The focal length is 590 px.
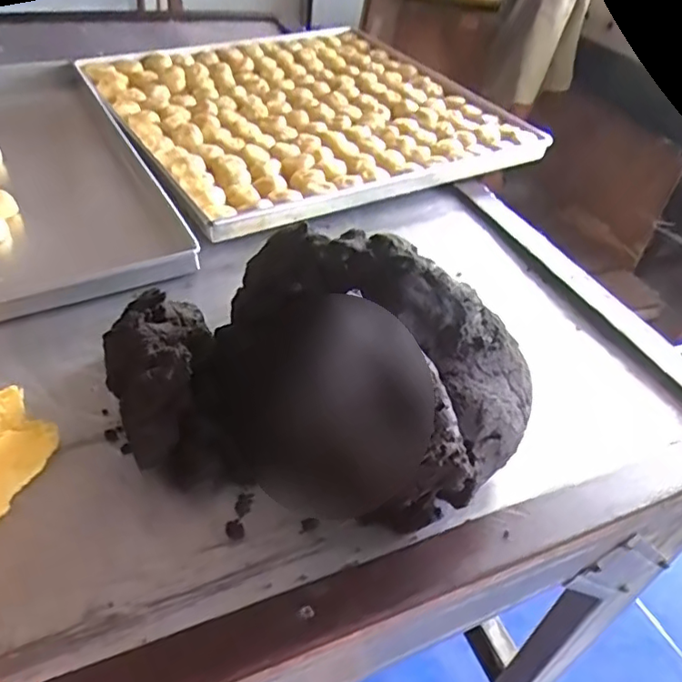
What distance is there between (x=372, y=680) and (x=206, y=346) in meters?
0.832

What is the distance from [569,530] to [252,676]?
0.744 feet

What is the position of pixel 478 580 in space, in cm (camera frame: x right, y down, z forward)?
(8.9, 15.4, 38.2)

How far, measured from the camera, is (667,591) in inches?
44.77

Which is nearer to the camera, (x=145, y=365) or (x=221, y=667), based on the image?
(x=221, y=667)

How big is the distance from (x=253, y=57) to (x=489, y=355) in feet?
2.485

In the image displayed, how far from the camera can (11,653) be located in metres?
0.326

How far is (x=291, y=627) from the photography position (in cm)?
34.1

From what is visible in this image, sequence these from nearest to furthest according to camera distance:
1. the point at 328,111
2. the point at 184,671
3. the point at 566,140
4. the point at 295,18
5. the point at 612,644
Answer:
1. the point at 184,671
2. the point at 328,111
3. the point at 612,644
4. the point at 566,140
5. the point at 295,18

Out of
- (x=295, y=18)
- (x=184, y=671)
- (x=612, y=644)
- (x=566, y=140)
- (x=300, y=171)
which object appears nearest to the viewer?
(x=184, y=671)

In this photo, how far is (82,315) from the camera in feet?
1.799

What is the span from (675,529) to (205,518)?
40.6cm

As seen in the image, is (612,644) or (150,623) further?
(612,644)

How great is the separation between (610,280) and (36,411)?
1.879 meters

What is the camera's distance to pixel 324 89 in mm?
900

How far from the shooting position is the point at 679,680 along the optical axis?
3.413 ft

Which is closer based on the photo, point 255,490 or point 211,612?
point 211,612

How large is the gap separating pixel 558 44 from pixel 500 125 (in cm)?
101.5

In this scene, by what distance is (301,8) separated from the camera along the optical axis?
7.929 ft

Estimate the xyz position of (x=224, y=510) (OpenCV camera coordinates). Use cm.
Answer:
(-7.9, 11.5, 40.1)

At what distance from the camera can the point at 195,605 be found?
1.168ft

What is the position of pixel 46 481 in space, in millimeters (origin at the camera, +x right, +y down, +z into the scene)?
(-205, 98, 413)

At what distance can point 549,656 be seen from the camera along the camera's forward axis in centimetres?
70.2
